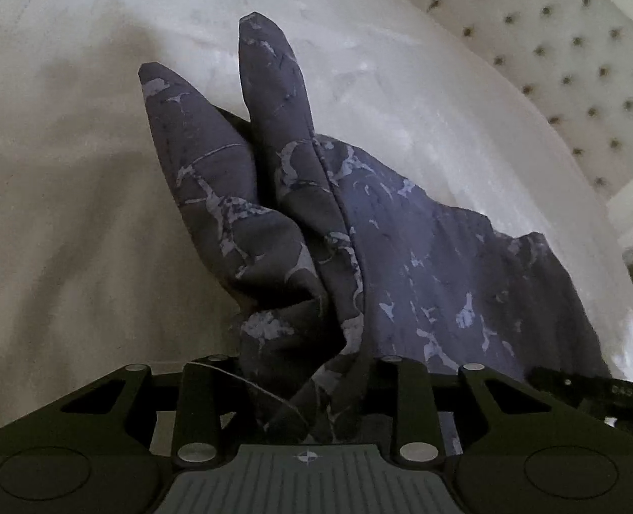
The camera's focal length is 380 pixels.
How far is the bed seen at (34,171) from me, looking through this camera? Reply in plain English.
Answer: 7.0 inches from the camera.
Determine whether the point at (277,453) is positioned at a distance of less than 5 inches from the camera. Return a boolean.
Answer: true
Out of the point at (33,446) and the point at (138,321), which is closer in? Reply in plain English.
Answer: The point at (33,446) sits closer.
